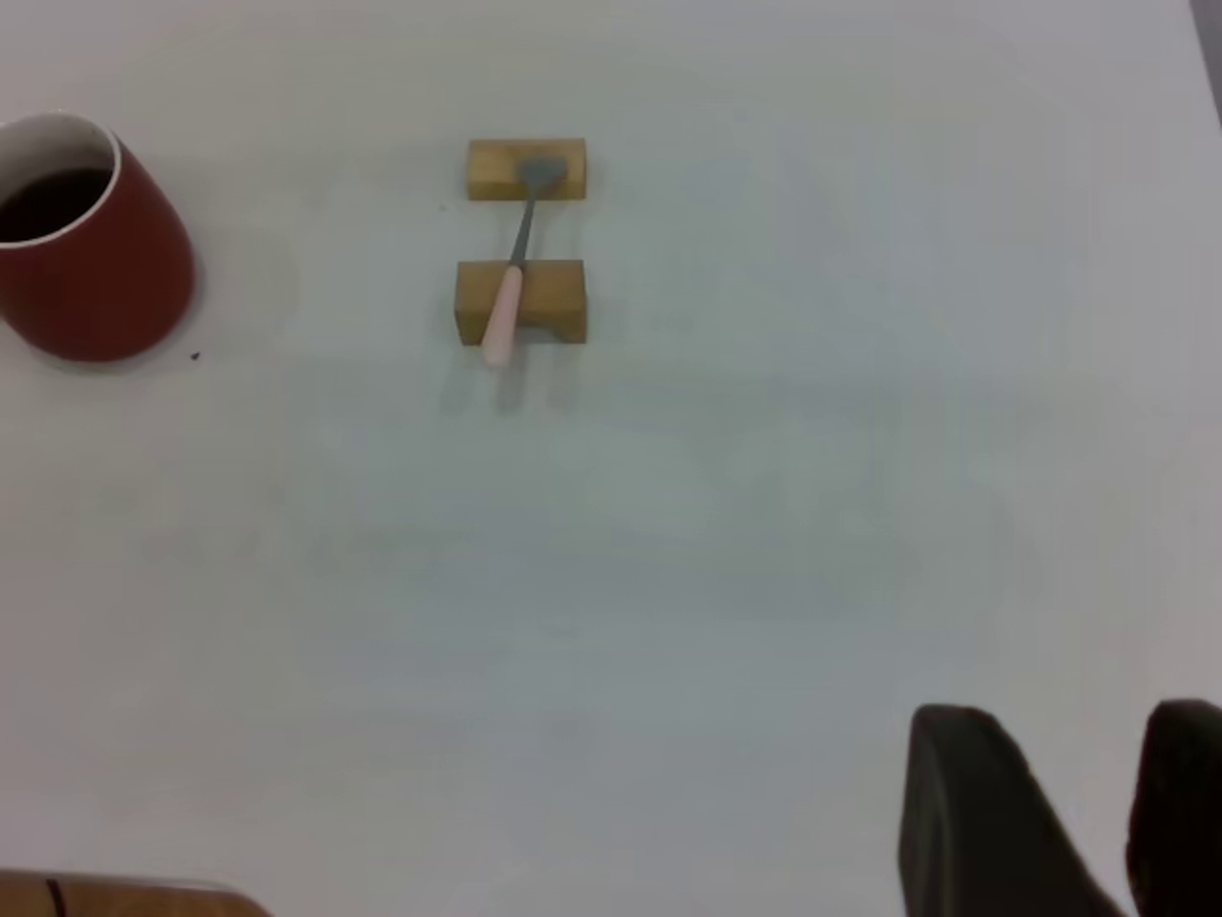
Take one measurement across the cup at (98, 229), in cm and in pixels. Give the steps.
True size ≈ 10.6 cm
Edge pixels: (98, 127), (98, 362)
Apparent size = 362 - 127 = 235 px
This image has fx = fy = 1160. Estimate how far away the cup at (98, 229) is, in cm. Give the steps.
Distance from the camera = focal length × true size / apparent size = 1160 × 10.6 / 235 = 52.3 cm
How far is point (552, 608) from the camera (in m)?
0.498
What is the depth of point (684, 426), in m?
0.539
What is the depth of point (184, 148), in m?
0.618
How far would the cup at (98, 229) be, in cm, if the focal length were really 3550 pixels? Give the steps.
Distance from the camera = focal length × true size / apparent size = 3550 × 10.6 / 235 = 160.1 cm
